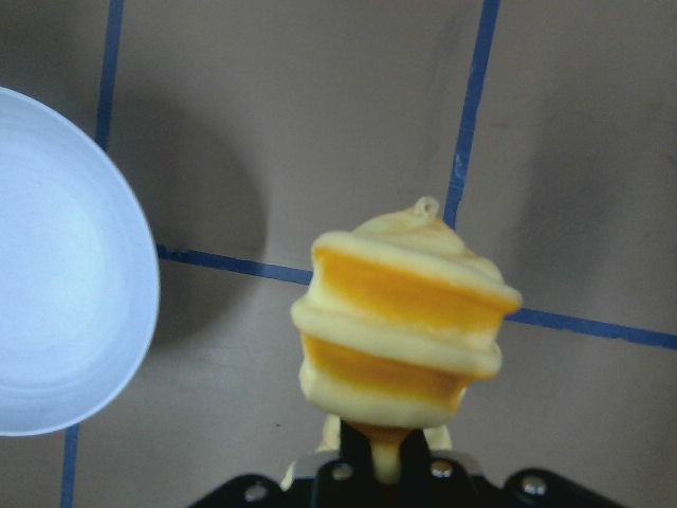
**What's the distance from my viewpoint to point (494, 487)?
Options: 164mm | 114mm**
114mm

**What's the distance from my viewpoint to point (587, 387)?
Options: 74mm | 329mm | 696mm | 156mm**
329mm

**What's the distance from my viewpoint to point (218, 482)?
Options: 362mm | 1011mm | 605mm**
362mm

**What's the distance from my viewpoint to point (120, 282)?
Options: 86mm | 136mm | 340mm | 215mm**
340mm

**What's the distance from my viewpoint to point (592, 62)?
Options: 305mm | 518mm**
305mm

